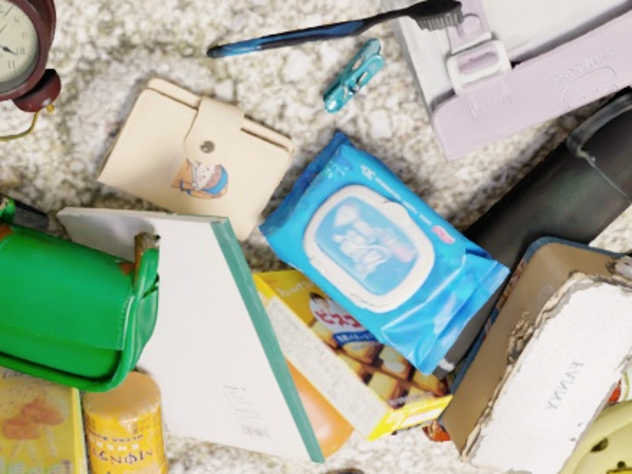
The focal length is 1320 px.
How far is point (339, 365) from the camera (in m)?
0.88
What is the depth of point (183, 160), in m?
0.88
